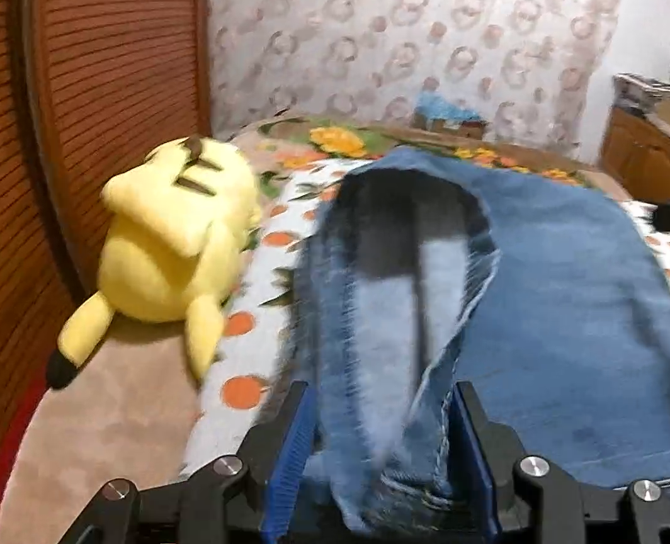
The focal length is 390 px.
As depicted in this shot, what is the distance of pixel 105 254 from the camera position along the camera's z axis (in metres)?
0.486

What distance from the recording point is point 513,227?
206 mm

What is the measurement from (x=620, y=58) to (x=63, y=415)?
105.42 inches

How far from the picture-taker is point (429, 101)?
1.864m

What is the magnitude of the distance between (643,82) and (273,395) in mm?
2343

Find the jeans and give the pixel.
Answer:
(549, 304)

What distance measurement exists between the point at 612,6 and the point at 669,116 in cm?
72.4

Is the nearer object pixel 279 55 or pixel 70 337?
pixel 70 337

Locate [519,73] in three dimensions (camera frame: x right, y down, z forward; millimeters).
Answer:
(948, -1089, 1730)

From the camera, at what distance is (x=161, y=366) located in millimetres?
479

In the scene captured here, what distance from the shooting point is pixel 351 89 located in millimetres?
1901

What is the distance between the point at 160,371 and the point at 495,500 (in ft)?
1.628

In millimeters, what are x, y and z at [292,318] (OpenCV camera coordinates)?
(-25, 26, 223)

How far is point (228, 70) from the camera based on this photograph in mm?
1880

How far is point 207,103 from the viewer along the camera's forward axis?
1.129 meters

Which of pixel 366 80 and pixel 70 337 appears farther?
pixel 366 80

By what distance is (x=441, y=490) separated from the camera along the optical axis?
8.3cm

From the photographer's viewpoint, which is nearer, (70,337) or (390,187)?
(390,187)
